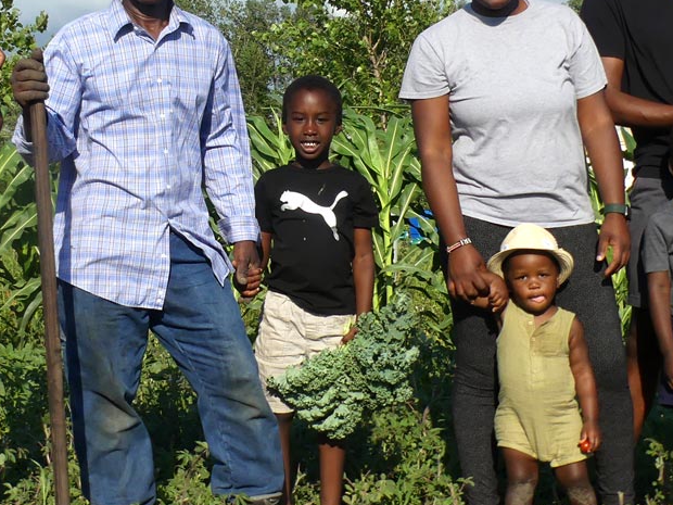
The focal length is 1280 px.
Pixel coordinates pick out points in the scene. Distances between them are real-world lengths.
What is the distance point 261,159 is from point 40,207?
11.4 feet

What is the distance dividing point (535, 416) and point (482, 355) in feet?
0.93

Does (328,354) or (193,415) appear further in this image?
(193,415)

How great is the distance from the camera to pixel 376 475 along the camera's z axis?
5518 millimetres

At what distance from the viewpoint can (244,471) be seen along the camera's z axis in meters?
4.48

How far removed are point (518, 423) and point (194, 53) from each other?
5.55 ft

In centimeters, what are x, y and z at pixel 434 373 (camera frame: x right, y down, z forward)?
(49, 61, 652)

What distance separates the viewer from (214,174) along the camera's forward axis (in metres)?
4.64

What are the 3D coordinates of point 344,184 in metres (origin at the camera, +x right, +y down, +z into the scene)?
(0.03, -0.27, 5.03)

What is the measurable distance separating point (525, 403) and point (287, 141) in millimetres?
3172

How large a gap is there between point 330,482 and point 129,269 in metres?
1.34

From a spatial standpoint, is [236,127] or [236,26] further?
[236,26]

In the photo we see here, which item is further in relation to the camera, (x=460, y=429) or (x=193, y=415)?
(x=193, y=415)

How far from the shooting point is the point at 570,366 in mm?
4424

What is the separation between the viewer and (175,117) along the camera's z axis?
433 cm

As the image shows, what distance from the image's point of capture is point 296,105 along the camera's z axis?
16.5 feet

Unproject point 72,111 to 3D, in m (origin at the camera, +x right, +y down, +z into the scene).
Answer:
(-0.88, -0.47, 4.22)

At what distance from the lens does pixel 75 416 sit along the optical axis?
4417 millimetres

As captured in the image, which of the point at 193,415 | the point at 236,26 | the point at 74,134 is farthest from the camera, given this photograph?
the point at 236,26

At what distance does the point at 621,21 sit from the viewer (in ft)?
15.5

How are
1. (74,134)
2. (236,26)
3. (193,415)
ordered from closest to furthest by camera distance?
1. (74,134)
2. (193,415)
3. (236,26)

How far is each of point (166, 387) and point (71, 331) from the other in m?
2.31

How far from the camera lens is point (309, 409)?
4835 millimetres
